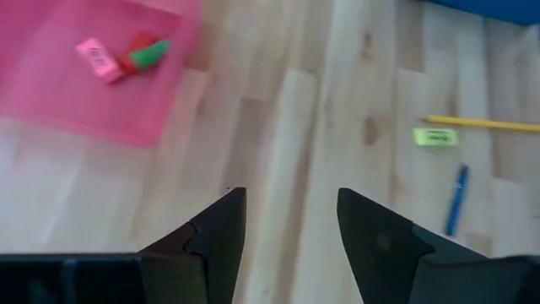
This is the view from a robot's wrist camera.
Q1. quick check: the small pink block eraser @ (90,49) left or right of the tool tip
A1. left

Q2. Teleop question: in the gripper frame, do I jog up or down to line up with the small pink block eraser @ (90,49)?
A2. up

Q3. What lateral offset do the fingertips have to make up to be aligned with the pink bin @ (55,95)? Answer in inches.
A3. left: 9.1 in

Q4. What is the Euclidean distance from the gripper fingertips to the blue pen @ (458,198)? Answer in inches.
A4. 11.1 in

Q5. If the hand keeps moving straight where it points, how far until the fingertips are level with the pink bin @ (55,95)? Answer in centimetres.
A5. 18.0 cm

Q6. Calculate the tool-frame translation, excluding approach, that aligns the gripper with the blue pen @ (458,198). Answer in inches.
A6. right: 7.9 in, down: 3.8 in

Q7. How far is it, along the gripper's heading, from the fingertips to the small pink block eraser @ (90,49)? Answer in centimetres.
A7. 20.7 cm

